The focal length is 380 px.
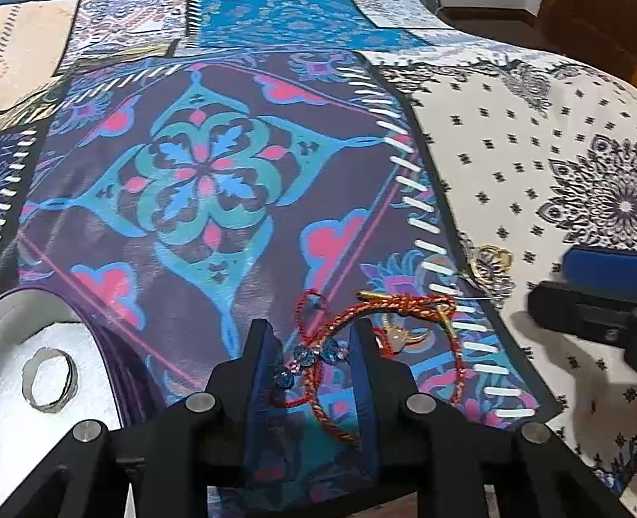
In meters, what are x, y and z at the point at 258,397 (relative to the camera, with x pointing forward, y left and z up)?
(0.088, 0.015, -0.034)

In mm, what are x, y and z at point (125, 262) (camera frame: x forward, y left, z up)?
(141, 78, -2)

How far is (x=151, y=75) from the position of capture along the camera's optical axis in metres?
0.19

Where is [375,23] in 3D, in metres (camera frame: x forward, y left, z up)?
(0.414, -0.073, 0.299)

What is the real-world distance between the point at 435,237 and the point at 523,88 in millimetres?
153

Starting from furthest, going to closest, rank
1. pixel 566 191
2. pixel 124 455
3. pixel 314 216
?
pixel 566 191, pixel 314 216, pixel 124 455

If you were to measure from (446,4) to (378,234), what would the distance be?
73.82 inches

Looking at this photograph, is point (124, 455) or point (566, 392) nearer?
point (124, 455)

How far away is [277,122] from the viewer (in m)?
0.17

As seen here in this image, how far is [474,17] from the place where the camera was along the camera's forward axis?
155.4 cm

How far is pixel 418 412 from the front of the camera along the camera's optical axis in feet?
0.25

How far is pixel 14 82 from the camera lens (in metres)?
0.31

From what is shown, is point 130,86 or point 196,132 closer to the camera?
point 196,132

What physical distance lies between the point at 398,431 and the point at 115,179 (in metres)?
0.15

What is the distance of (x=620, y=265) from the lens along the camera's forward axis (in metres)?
0.12

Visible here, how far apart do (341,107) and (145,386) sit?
0.505 feet

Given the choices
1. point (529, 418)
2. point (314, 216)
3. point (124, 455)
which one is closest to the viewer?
point (124, 455)

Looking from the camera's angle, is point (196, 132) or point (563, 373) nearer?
point (563, 373)

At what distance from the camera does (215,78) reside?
0.615 feet

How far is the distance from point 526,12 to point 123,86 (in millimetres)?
2284

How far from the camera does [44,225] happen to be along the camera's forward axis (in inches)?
5.47

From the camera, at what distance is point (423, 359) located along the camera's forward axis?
0.14 m

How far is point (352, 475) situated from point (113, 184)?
153 millimetres
